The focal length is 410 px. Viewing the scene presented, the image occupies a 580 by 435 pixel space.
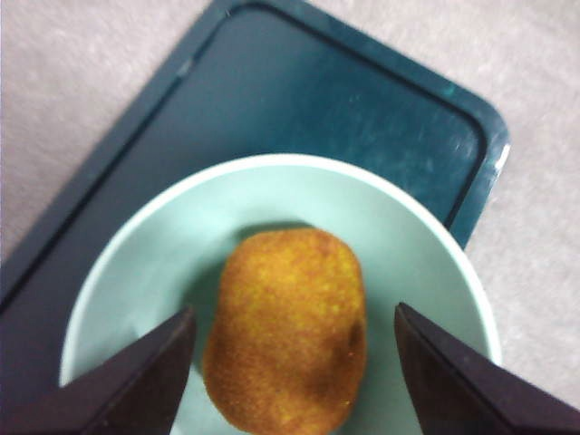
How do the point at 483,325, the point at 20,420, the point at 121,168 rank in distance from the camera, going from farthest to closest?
the point at 121,168 > the point at 483,325 > the point at 20,420

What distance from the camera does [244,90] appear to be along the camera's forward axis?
0.20 meters

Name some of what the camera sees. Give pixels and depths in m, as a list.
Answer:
- orange-brown fruit [288, 327]: 0.128 m
- mint-teal bowl [417, 227]: 0.132 m

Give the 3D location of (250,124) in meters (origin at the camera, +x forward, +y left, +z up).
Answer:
(0.195, 0.022, 0.044)

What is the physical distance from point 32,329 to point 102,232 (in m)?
0.05

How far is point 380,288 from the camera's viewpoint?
15.5 cm

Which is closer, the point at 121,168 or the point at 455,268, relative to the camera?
the point at 455,268

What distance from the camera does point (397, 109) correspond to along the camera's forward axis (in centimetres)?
20.3

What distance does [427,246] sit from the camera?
132 mm

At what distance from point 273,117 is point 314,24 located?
55 mm

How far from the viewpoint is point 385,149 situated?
19.6 cm

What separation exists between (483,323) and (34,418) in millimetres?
111

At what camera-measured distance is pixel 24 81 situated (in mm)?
195

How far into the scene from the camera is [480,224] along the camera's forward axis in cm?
19.4

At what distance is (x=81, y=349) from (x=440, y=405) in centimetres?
9.4

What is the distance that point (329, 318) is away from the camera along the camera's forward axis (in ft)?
0.43

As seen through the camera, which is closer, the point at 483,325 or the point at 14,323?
the point at 483,325

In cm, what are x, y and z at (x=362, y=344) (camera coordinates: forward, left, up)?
(14.1, -2.2, -4.3)
